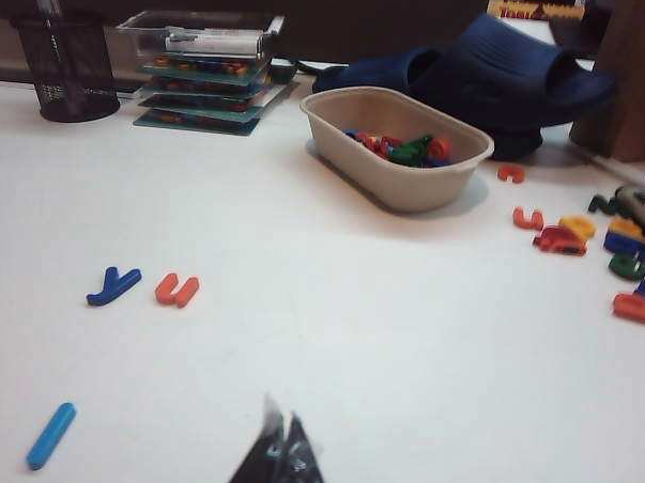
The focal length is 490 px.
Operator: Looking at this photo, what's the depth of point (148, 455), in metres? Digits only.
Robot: 0.224
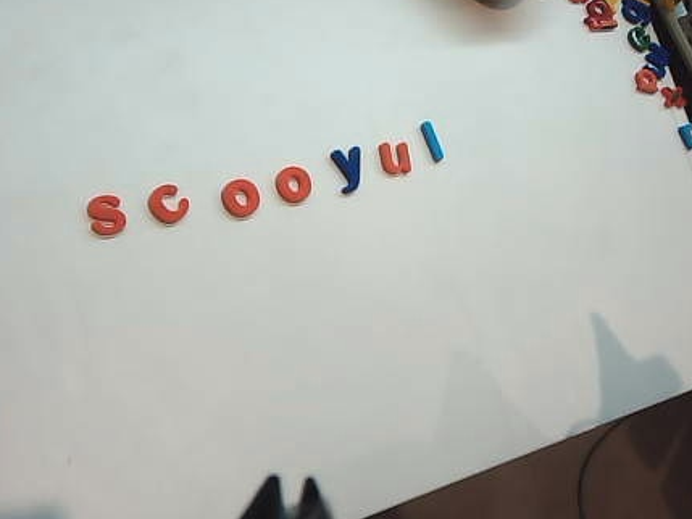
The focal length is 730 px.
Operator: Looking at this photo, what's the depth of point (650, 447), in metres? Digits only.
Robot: 1.507
